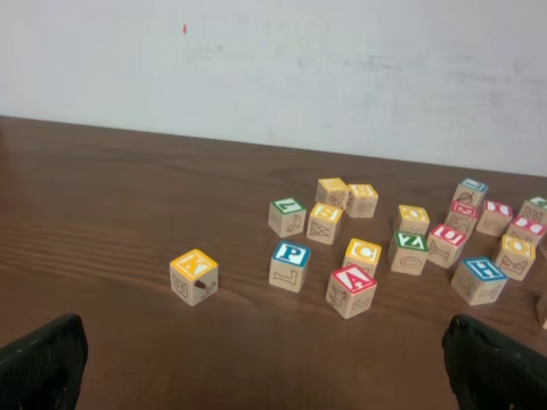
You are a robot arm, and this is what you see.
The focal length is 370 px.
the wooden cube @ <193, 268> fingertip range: 21.9 cm
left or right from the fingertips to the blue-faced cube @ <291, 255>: Right
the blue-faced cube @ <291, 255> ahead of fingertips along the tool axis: 20.6 cm
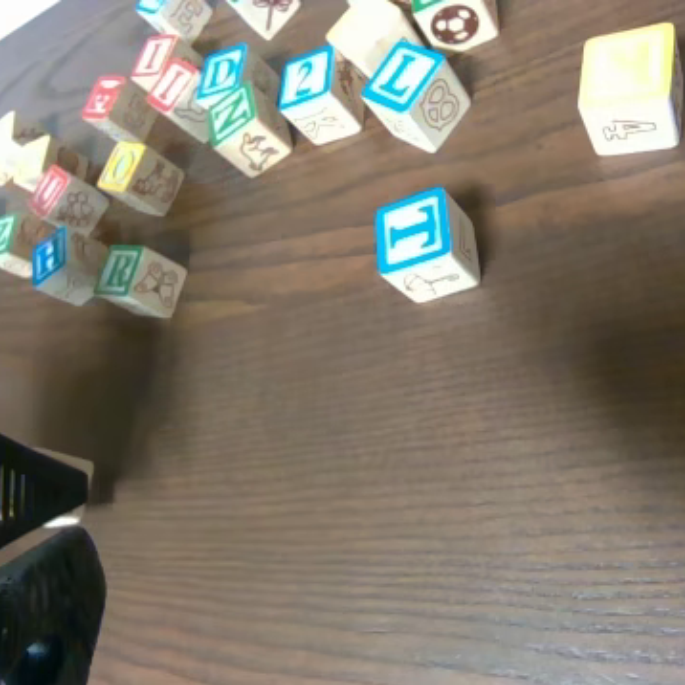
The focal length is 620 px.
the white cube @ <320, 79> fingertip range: 25.1 cm
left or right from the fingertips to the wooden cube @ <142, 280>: Left
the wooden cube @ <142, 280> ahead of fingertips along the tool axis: 22.7 cm
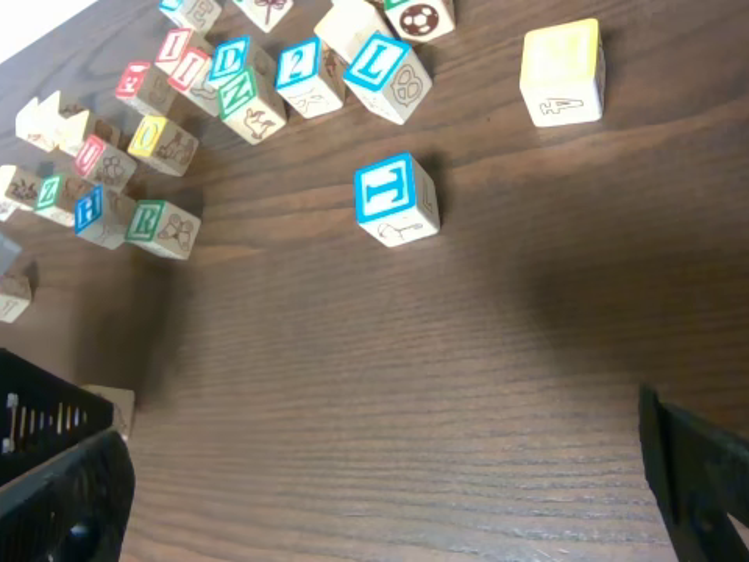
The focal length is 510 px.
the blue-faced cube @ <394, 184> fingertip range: 15.8 cm
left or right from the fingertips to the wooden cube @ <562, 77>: Right
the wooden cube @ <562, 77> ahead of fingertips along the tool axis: 15.2 cm
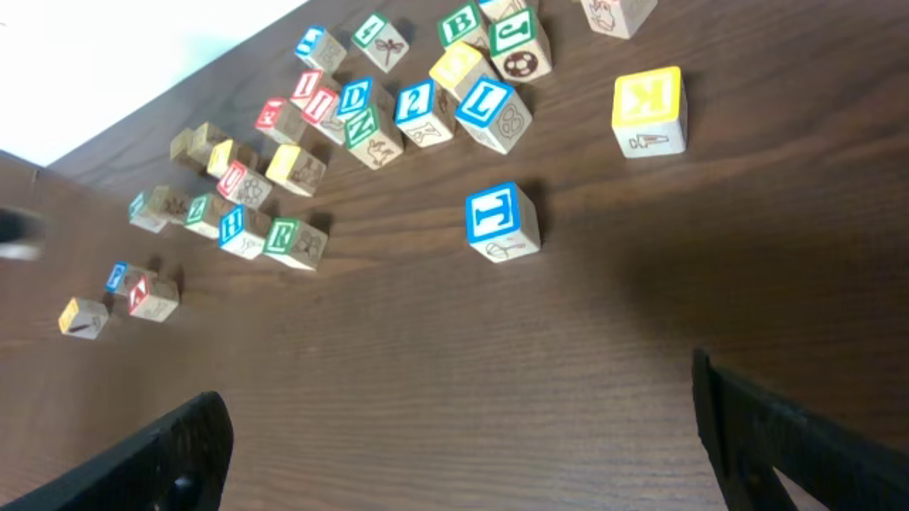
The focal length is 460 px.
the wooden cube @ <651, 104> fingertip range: 18.8 cm
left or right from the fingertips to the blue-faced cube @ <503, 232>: Right
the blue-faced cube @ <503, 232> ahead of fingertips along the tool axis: 14.7 cm
